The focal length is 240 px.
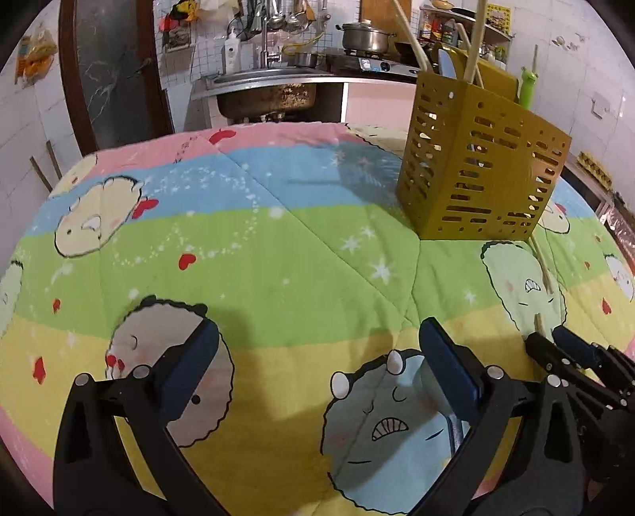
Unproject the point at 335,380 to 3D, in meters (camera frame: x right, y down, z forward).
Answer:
(0.009, 0.068, 0.118)

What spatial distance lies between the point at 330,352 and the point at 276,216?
116 mm

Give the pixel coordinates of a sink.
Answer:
(270, 74)

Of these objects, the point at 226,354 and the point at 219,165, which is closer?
the point at 226,354

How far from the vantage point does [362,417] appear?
0.342ft

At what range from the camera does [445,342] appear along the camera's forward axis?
85mm

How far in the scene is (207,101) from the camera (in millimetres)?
776

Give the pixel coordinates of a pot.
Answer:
(366, 37)

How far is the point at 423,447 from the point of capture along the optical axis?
8.9 cm

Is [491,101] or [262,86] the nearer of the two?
[491,101]

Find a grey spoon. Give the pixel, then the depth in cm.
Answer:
(426, 380), 11.4 cm

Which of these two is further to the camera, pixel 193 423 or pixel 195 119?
pixel 195 119

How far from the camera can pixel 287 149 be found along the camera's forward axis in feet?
0.89

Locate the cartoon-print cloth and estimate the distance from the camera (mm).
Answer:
[253, 253], 171 mm

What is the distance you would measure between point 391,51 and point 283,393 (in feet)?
5.62

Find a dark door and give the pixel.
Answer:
[111,72]

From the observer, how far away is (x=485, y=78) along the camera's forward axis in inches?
5.81

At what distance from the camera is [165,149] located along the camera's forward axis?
28.9 centimetres

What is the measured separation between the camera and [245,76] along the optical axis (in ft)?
2.88

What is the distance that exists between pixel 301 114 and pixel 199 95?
0.60 meters

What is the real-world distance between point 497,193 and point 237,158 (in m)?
0.27

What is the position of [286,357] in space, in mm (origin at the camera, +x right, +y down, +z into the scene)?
(-17, 57, 125)

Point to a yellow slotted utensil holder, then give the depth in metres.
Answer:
(483,170), 0.145 metres
